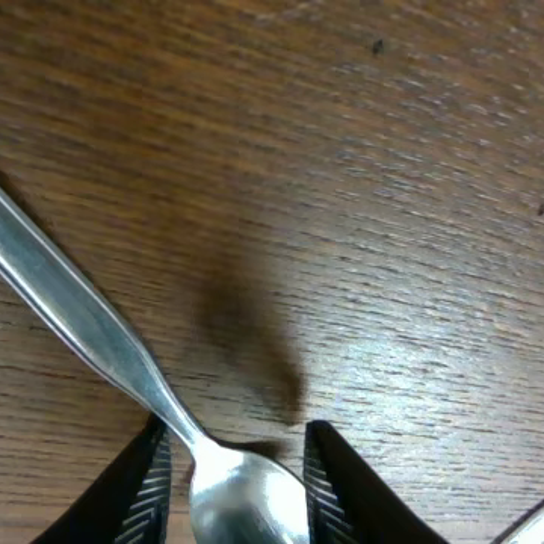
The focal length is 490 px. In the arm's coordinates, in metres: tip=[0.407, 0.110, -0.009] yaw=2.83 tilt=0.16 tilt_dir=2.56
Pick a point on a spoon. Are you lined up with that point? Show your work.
Spoon: at (247, 497)
Spot straight below the gripper: (233, 430)
Error right in the image ~ 0.003 m
Error up in the image ~ -0.019 m
Image right, in the arm's axes = (cos(yaw), sin(yaw)) = (cos(2.83), sin(2.83)) = (-0.952, 0.307)
Image up, in the arm's axes = (-sin(yaw), cos(yaw)) = (-0.307, -0.952)
Move = error right * image right + error up * image up = 0.003 * (-0.952, 0.307) + (-0.019) * (-0.307, -0.952) = (0.003, 0.019) m
Goal = tip + move = (0.407, 0.110) + (0.003, 0.019) = (0.410, 0.129) m
Distance to move = sqrt(0.003**2 + 0.019**2) = 0.019 m
Lined up (within 0.02 m)? 0.019 < 0.02, so yes
